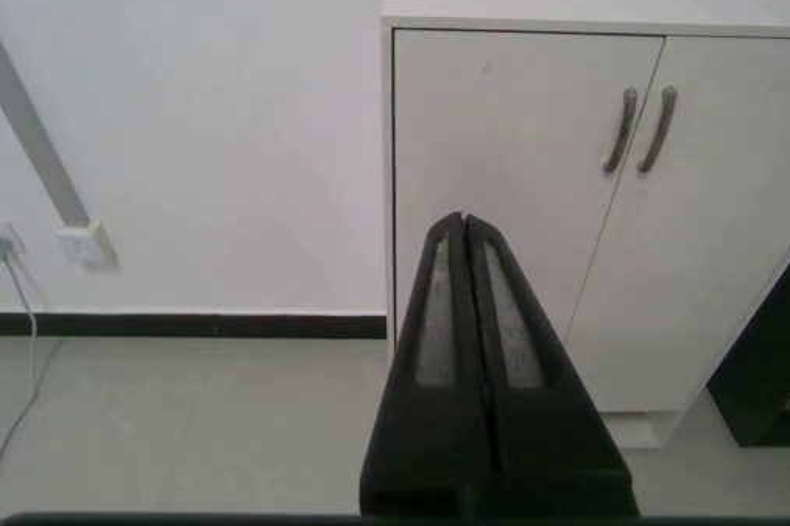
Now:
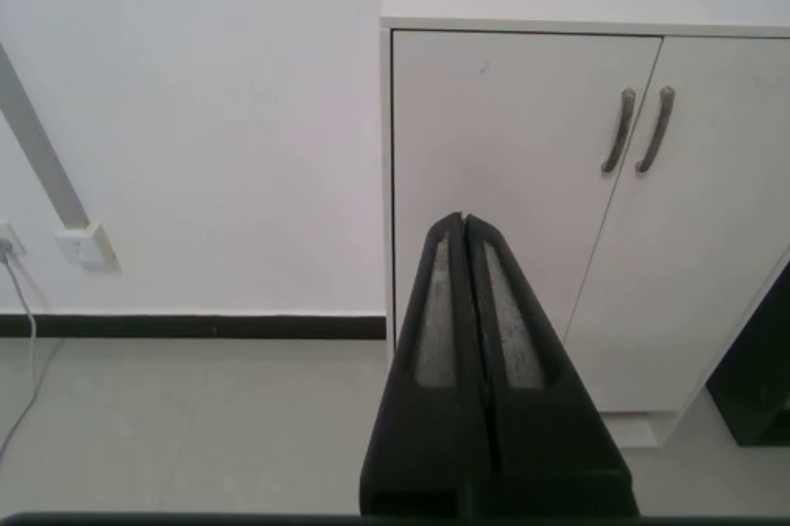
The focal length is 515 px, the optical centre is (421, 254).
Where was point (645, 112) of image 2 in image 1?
[647, 113]
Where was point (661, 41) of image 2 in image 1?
[663, 40]
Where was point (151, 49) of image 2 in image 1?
[152, 47]
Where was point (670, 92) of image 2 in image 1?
[672, 92]
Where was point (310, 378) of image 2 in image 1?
[311, 378]
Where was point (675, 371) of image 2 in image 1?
[676, 371]
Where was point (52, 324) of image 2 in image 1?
[52, 322]
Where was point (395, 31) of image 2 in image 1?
[396, 30]
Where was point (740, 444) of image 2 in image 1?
[741, 445]
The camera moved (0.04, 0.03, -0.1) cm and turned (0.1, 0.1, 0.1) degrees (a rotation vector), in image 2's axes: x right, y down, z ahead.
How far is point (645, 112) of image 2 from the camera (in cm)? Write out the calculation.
Match in image 1: (647, 113)
Lens distortion: small
Without the rotation = (647, 113) rotated by (-0.1, -0.1, -0.1) degrees = (646, 114)
Disparity in y = 114 - 112 = 2 px, too small to triangulate
Estimated depth ≈ 50.1 cm
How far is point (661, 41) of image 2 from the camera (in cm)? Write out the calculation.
Match in image 1: (663, 40)
Lens distortion: small
Without the rotation = (663, 40) rotated by (-0.1, -0.1, -0.1) degrees = (661, 41)
Disparity in x = 661 - 661 = 0 px, too small to triangulate
Estimated depth ≈ 45.7 cm
